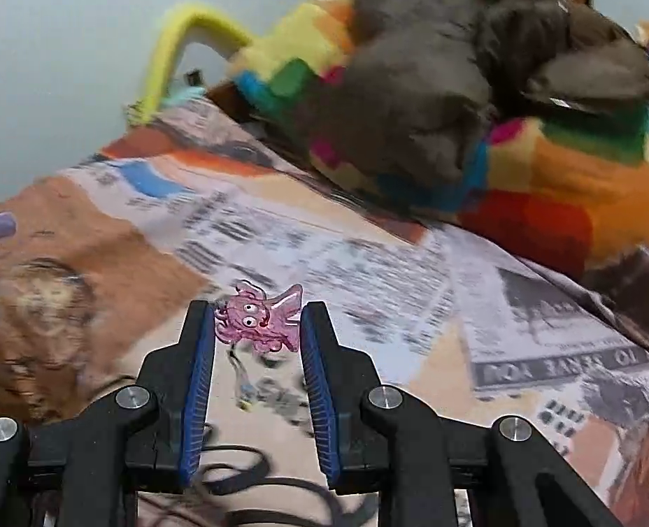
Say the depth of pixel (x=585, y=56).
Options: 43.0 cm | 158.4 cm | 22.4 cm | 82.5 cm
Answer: 43.0 cm
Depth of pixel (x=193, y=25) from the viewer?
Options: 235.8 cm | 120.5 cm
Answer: 120.5 cm
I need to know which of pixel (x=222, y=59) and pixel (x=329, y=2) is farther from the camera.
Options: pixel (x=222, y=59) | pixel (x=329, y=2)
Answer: pixel (x=222, y=59)
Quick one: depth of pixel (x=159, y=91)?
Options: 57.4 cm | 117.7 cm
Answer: 117.7 cm
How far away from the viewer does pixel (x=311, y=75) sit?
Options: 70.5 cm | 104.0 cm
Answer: 70.5 cm
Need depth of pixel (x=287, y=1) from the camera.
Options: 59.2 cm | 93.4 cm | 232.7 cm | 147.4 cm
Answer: 147.4 cm
